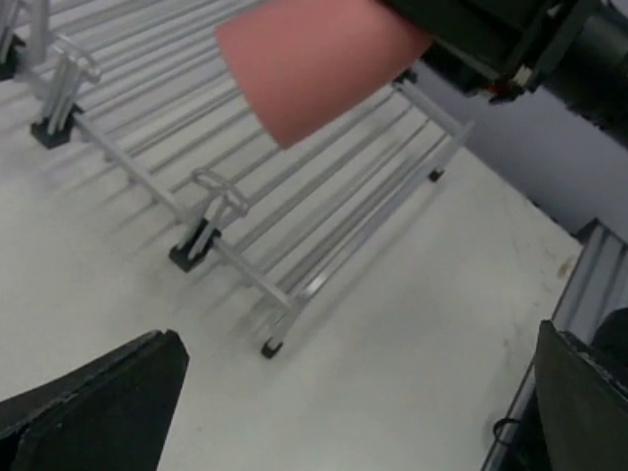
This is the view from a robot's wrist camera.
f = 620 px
1. How far is it from point (482, 279) over to point (16, 11) (cm)? Roughly is fine. Just the number.
46
2. Verify: point (459, 346) has smaller depth from the camera than point (7, 341).
No
3. Can you tell how far point (189, 0) is from the camera (cm)? Roughly is fine. Just the number.
69
